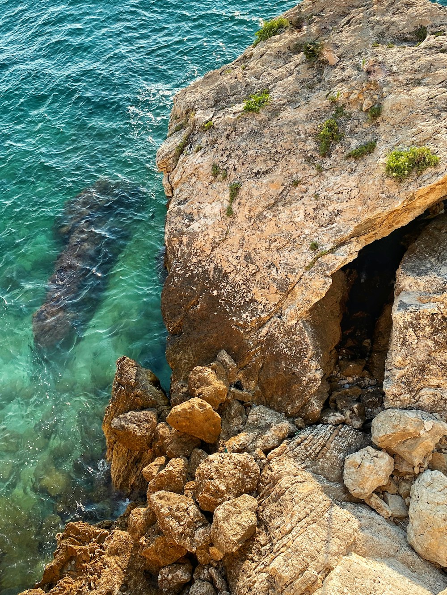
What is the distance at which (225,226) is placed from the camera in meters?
16.5

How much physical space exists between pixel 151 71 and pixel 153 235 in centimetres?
1637

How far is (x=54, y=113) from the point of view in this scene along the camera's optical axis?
31.7m

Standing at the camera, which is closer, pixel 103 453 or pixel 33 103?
pixel 103 453

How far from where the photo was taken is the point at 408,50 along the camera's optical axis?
631 inches

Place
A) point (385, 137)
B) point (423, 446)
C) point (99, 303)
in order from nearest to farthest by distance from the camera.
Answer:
point (423, 446)
point (385, 137)
point (99, 303)

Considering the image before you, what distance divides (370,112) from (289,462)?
1185 cm

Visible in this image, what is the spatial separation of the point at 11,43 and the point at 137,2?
11504 millimetres

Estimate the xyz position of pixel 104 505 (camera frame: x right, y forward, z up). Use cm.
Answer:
(-439, 1634, -769)

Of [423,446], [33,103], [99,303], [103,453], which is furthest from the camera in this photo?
[33,103]

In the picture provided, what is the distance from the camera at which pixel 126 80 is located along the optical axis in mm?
33250

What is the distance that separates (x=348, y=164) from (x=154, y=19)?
3116cm

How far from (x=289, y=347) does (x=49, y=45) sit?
115ft

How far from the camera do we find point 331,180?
15.3 meters

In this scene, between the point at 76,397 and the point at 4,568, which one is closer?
the point at 4,568

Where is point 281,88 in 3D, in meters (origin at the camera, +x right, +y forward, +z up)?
(2.35, 18.03, 8.52)

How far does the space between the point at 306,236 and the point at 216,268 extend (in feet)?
11.5

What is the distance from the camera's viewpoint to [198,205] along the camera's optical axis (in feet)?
56.5

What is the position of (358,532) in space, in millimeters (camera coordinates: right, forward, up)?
(3349, 10992, -5835)

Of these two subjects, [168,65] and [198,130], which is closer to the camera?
[198,130]

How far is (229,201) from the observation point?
54.5 ft

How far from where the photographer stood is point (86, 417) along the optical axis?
18734mm

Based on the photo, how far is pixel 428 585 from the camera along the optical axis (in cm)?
1024
